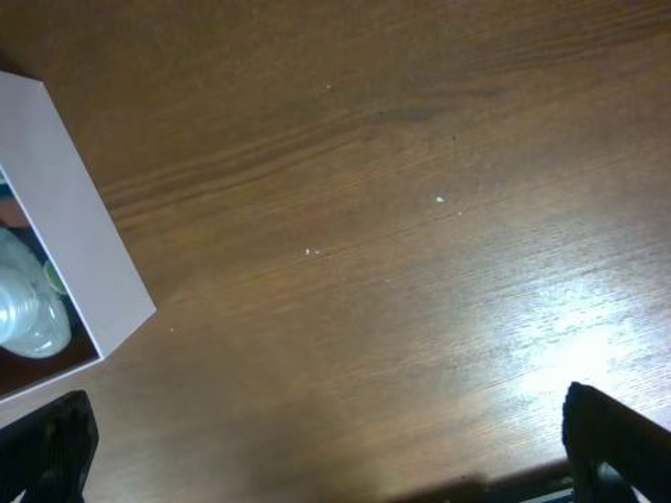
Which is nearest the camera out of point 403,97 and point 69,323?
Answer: point 69,323
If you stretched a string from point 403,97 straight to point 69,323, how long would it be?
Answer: about 26.9 cm
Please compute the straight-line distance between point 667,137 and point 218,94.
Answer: about 33.2 cm
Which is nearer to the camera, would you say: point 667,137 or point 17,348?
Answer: point 17,348
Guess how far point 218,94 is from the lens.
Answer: about 32.7 cm
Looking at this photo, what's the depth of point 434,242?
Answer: about 35.5 cm
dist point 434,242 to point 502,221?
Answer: about 5.4 cm
